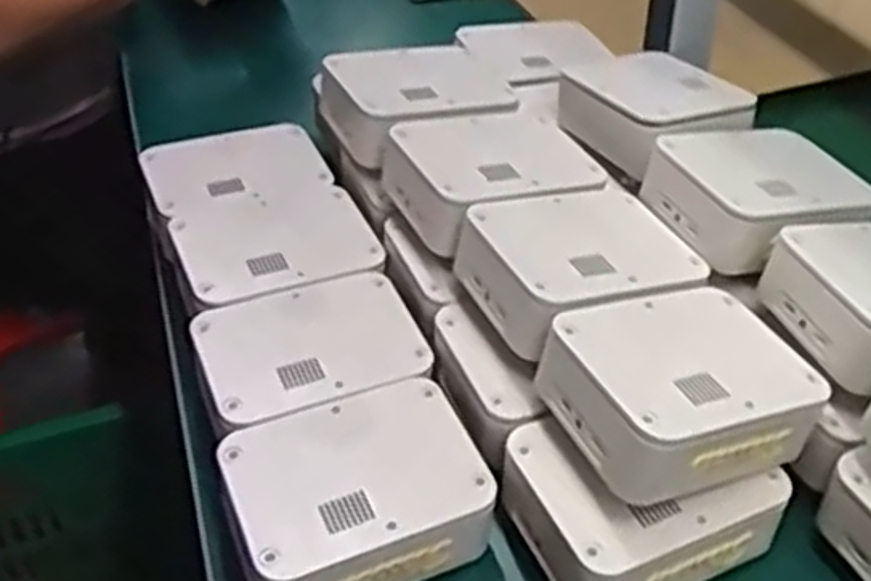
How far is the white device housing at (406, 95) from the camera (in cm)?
74.5
